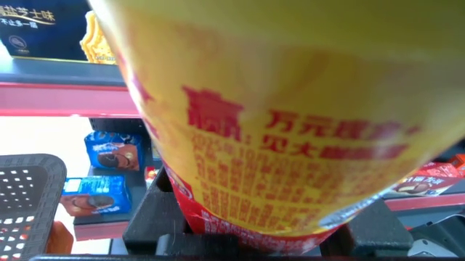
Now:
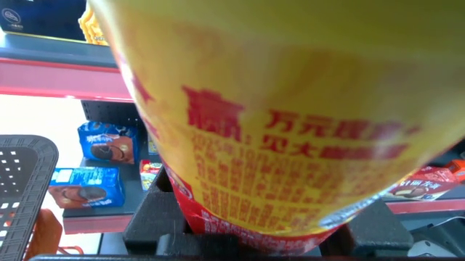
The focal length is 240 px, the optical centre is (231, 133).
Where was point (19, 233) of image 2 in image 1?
[34, 248]
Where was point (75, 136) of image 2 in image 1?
[82, 147]
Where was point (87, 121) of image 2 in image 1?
[93, 131]
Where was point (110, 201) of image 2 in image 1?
[118, 208]
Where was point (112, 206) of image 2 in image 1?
[120, 212]
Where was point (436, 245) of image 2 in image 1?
[434, 243]
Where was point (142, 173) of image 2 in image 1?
[147, 180]
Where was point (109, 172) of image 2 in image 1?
[115, 180]
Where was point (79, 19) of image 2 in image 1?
[81, 41]
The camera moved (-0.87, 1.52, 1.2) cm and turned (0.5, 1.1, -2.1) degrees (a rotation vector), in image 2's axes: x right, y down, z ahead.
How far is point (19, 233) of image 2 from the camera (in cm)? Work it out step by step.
Match in image 1: (34, 248)
Lens distortion: small
Corrected for the turn = (34, 248) rotated by (-0.5, -1.1, 2.1) degrees = (21, 245)
Disparity in y = 245 - 233 = 12 px
Pixels from centre = 245 - 133 = 112 px
Depth = (focal length × move down - pixels from centre × move ahead) / disparity = (240 × 1.52 - 112 × 1.2) / 12 = (364.8 - 134.4) / 12 = 230.4 / 12 = 19.2 cm
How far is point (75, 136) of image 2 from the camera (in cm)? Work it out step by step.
Match in image 1: (82, 147)
Lens distortion: small
Corrected for the turn = (82, 147) rotated by (-0.5, -1.1, 2.1) degrees = (75, 144)
Disparity in y = 144 - 136 = 8 px, too small to triangulate
Depth ≈ 57.6 cm
